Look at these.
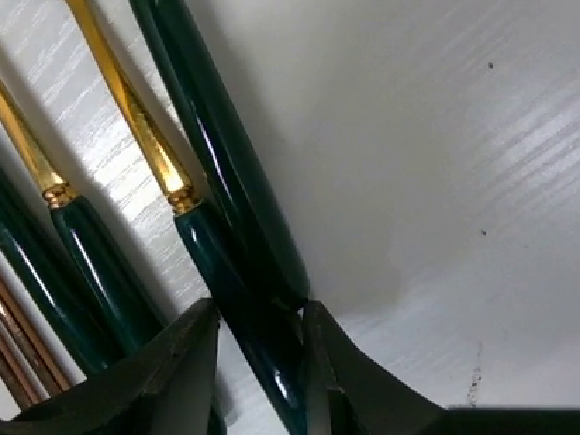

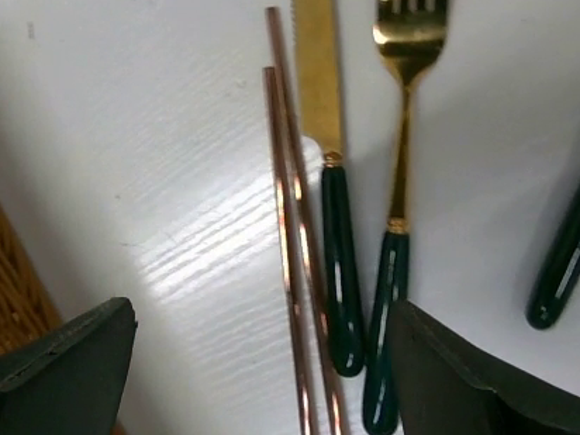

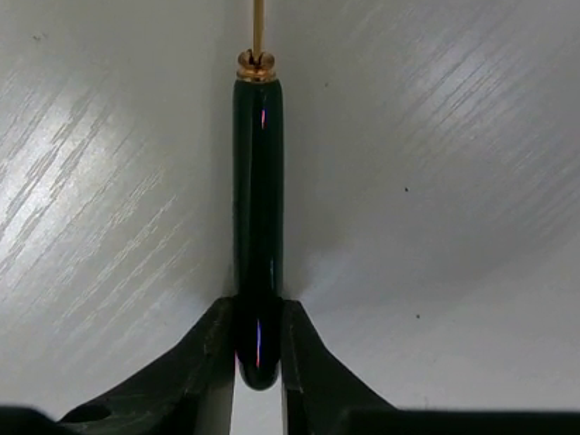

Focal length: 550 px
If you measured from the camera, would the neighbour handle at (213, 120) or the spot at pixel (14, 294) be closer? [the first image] the neighbour handle at (213, 120)
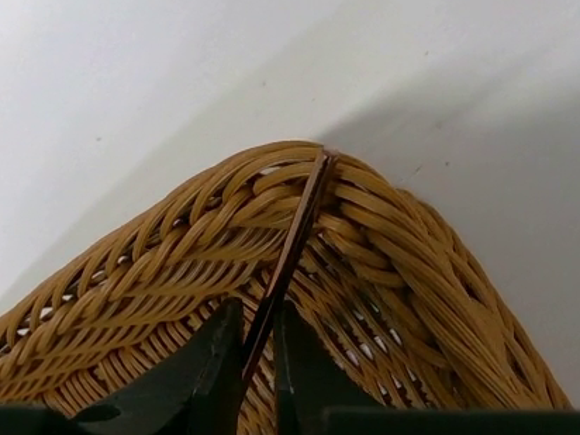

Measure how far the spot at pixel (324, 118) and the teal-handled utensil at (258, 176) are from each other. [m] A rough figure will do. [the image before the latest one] 0.02 m
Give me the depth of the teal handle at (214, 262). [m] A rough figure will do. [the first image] 0.14 m
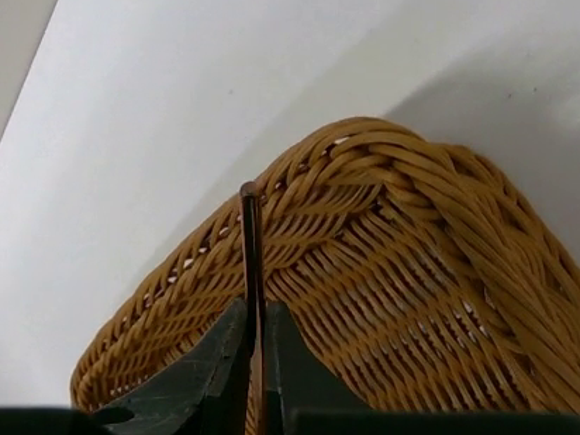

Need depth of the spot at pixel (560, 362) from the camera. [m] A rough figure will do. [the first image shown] 0.15 m
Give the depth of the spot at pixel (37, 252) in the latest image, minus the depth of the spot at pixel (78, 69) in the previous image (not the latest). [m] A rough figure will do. 0.23 m
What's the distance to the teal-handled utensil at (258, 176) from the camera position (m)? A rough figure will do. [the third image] 0.13 m
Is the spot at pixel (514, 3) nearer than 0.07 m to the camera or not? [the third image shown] no
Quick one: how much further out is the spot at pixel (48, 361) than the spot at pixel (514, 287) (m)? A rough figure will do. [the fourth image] 0.03 m
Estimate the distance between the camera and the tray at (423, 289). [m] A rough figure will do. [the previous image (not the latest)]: 0.14 m
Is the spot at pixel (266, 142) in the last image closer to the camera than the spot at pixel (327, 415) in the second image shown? no
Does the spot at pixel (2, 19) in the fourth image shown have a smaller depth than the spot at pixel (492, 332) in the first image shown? no
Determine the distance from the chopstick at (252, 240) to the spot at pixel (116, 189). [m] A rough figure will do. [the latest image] 0.26 m
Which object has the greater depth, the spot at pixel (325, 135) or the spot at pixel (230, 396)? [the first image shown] the spot at pixel (230, 396)
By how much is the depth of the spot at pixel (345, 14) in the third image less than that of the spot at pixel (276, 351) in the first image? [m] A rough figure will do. 0.02 m
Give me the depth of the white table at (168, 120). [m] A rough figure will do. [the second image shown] 0.22 m
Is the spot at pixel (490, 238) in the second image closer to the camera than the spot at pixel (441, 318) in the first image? no
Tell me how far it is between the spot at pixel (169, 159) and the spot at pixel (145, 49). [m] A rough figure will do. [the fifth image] 0.06 m
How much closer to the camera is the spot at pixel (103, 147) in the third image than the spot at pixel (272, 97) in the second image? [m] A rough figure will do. 0.08 m
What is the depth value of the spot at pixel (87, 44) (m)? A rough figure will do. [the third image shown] 0.12 m
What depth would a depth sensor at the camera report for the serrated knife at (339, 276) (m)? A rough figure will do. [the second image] 0.21 m
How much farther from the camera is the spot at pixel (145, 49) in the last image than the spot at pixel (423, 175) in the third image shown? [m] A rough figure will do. 0.19 m
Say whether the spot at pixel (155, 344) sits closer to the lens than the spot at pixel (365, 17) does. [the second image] no
